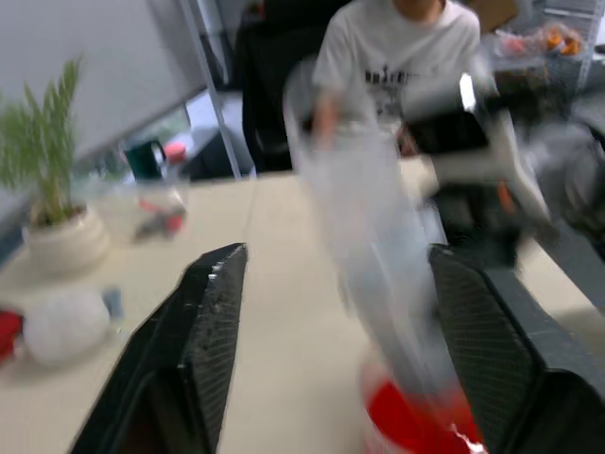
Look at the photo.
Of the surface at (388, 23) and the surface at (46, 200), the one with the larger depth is the surface at (388, 23).
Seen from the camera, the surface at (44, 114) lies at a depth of 453 mm.
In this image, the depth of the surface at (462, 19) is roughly 1018 mm.
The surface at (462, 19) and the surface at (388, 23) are 209 mm apart.
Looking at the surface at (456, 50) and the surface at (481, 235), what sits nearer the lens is the surface at (481, 235).
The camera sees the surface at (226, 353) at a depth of 77 mm.
